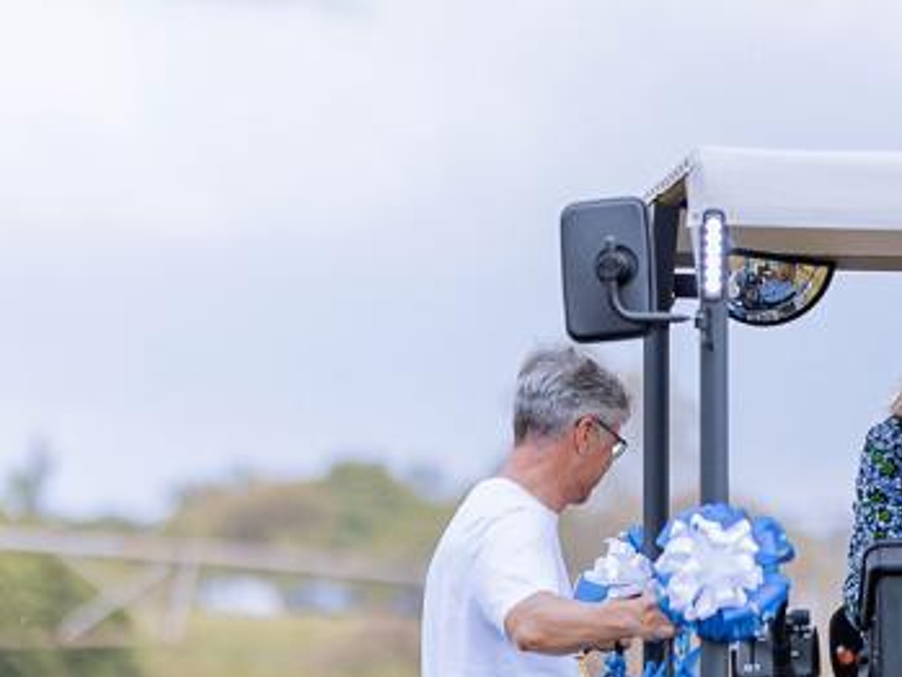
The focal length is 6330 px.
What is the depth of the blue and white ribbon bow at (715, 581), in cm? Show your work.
Edge pixels: (653, 558), (795, 557)
Real size ~ 27.7 cm
Apparent size = sqrt((795 - 653)**2 + (558 - 557)**2) = 142 px
Distance from the camera = focal length * real size / apparent size = 6330 * 27.7 / 142 = 1234.8 cm
